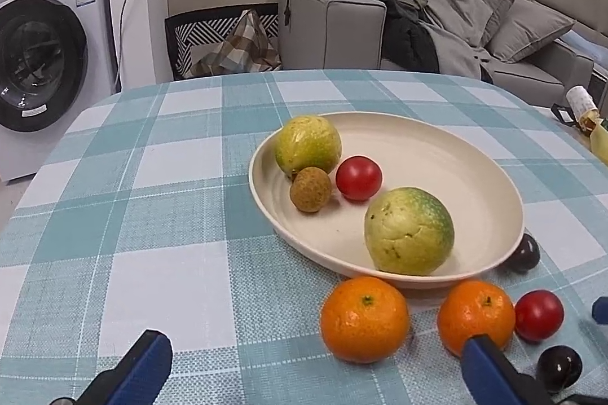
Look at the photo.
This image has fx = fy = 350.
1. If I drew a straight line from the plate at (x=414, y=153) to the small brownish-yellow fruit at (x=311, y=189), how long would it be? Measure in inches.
5.1 inches
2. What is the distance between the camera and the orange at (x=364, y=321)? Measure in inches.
5.5 inches
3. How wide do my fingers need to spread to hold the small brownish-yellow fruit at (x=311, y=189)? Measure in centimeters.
2.5 centimeters
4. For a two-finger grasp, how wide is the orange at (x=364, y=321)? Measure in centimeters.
4.0 centimeters
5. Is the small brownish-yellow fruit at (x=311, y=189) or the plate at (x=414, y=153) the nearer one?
The small brownish-yellow fruit
